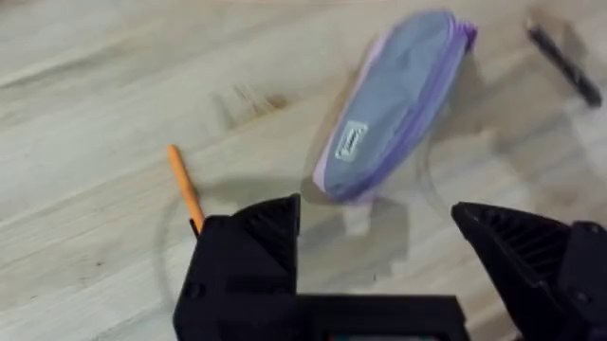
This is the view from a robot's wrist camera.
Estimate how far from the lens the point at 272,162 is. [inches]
around 15.2in
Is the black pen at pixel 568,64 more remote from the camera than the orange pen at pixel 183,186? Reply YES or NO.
YES
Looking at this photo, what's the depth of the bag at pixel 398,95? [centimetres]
around 33.0cm
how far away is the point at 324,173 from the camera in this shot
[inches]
around 13.6in
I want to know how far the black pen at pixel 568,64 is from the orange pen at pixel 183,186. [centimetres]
around 49.0cm
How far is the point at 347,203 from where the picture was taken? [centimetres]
around 39.1cm
